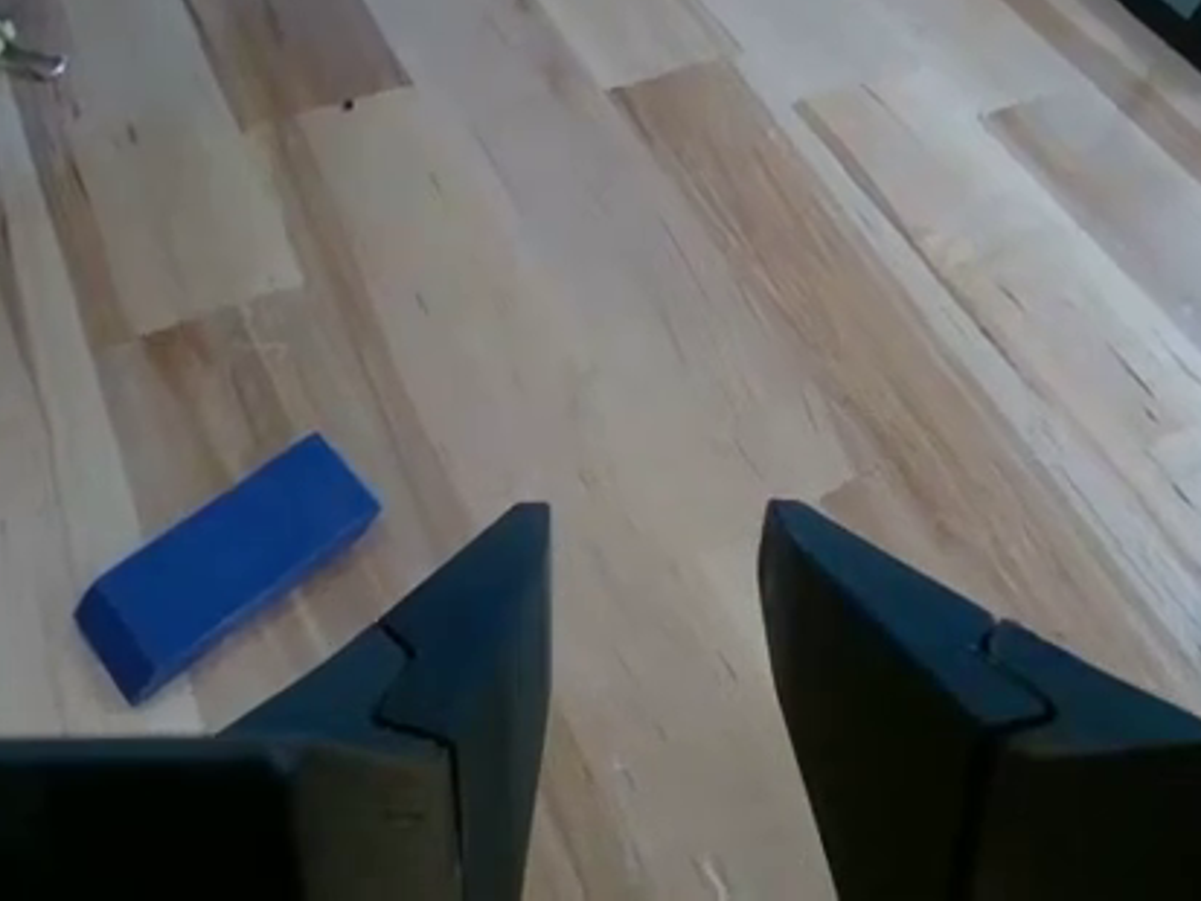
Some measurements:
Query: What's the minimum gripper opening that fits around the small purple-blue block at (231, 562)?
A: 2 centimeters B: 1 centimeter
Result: A
